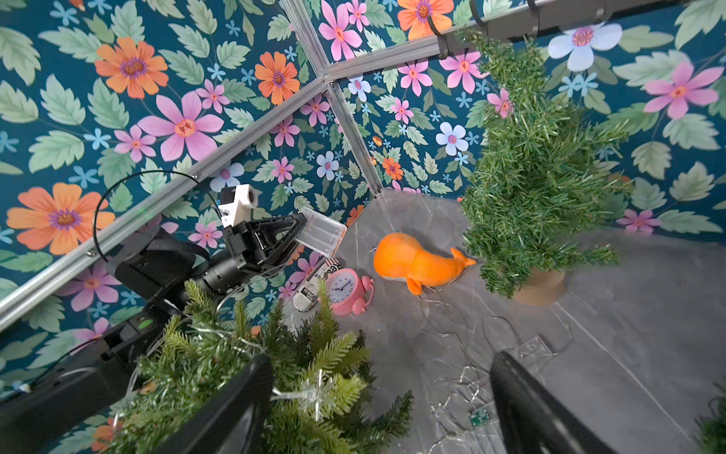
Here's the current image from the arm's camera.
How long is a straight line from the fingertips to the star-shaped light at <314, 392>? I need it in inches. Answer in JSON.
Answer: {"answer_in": 5.5}
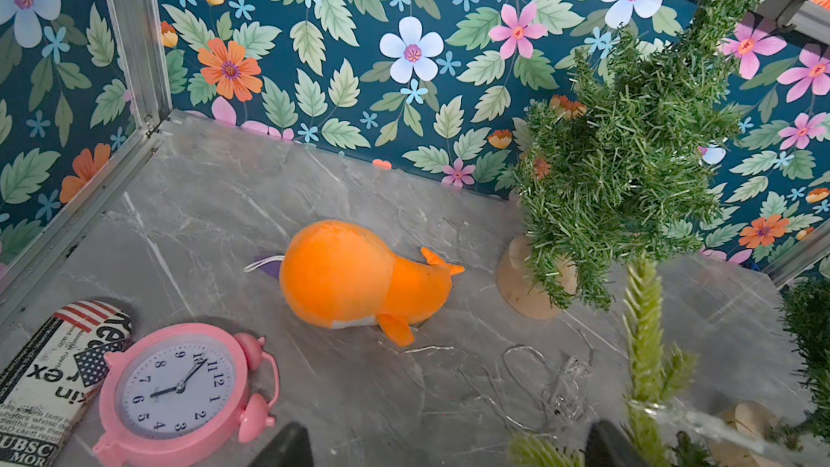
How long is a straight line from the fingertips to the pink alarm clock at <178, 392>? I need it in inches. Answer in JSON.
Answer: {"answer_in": 13.7}
